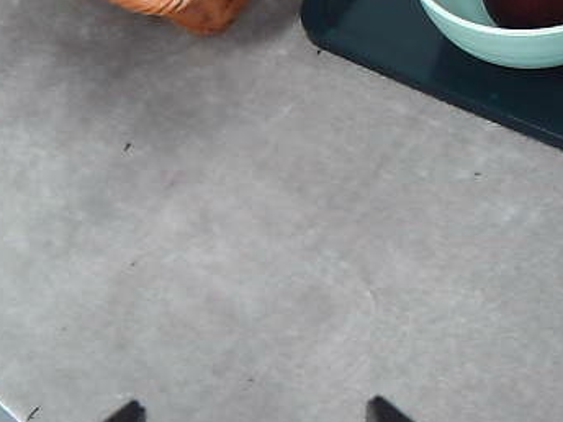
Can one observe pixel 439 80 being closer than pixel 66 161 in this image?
Yes

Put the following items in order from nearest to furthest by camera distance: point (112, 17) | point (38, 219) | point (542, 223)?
point (542, 223) → point (38, 219) → point (112, 17)

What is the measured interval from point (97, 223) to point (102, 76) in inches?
4.13

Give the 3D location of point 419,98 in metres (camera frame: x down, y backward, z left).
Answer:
(-0.057, -0.382, -0.070)

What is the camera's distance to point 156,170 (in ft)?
1.355

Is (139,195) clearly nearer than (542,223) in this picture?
No

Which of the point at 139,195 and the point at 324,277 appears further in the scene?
the point at 139,195

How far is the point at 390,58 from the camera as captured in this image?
0.392 m

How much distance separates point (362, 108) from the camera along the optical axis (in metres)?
0.390

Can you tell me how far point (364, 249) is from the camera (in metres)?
0.351

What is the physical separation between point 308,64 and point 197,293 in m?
0.143

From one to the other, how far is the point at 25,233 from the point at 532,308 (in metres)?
0.277

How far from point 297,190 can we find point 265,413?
0.114m

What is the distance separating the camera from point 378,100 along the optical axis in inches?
15.32

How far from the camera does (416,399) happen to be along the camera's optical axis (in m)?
0.312

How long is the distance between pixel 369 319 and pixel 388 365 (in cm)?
2.3

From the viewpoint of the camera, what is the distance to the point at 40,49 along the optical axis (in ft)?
1.606

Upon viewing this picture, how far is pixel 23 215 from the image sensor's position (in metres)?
0.429

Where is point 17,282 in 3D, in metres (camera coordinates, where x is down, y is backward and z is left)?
(0.040, -0.408, 0.148)

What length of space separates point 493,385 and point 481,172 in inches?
3.99

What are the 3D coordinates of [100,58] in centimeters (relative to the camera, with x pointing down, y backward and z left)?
(-9.7, -46.8, 11.4)

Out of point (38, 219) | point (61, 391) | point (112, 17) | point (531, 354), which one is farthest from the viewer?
point (112, 17)

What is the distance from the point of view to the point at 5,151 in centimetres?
45.7
